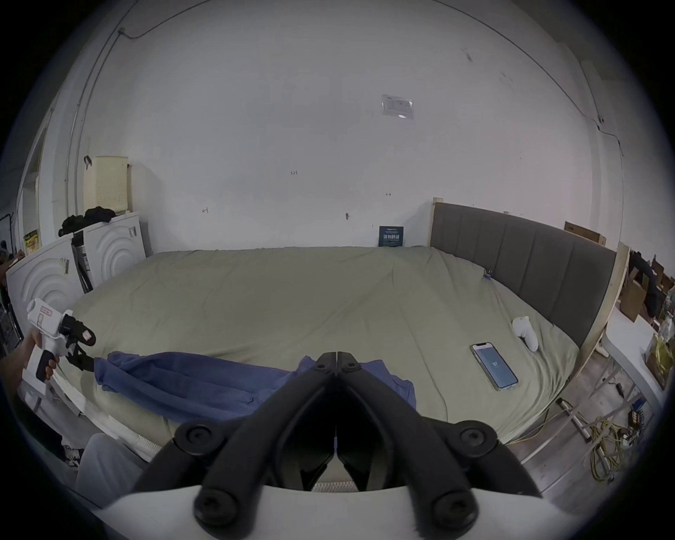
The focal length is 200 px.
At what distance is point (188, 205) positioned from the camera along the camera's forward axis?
3.630 feet

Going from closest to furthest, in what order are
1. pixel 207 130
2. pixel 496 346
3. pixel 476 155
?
1. pixel 496 346
2. pixel 207 130
3. pixel 476 155

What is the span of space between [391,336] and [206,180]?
1408 mm

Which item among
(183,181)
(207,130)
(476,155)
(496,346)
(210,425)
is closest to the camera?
(210,425)

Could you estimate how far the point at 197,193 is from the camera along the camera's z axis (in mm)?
1089

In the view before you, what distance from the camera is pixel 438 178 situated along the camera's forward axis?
3.912 feet

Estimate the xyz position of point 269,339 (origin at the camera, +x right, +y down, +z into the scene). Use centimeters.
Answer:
(-15.9, 16.0, 42.8)

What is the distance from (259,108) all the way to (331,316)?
52.05 inches

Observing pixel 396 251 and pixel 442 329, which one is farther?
pixel 396 251

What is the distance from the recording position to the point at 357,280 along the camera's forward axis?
73.8 centimetres

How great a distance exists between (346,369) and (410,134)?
1.450 meters

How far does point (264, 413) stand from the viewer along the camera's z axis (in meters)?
0.056

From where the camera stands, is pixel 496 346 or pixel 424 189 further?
pixel 424 189

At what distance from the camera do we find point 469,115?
1.009 meters

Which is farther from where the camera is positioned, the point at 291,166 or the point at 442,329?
the point at 291,166

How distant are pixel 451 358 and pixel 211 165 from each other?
5.106 feet

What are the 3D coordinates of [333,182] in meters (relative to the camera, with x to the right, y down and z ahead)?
(-0.027, -0.546, 1.165)

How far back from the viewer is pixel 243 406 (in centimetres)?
24.3

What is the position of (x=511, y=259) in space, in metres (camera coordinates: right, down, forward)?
(0.662, -0.041, 0.572)

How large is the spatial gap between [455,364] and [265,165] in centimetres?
133.0

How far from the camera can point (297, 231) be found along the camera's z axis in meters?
1.255

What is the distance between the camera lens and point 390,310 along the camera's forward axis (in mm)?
550

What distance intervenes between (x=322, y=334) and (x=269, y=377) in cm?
17.2
